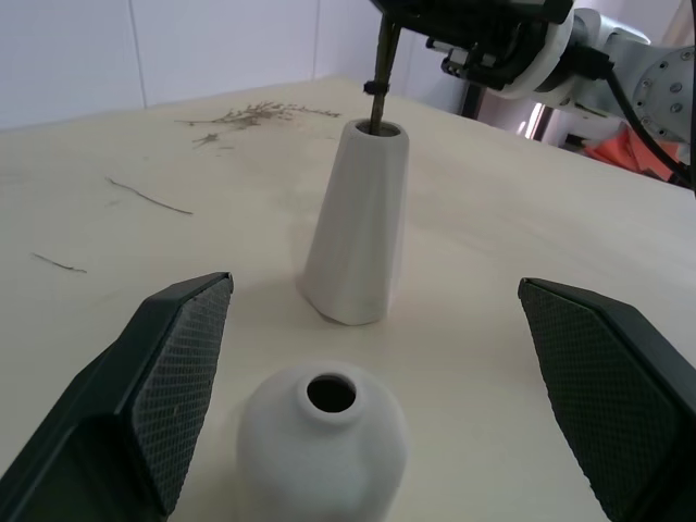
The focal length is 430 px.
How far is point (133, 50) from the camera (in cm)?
59.1
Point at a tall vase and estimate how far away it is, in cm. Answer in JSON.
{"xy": [353, 261], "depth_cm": 28.7}
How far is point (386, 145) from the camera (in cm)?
25.1
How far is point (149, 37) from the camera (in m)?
0.60
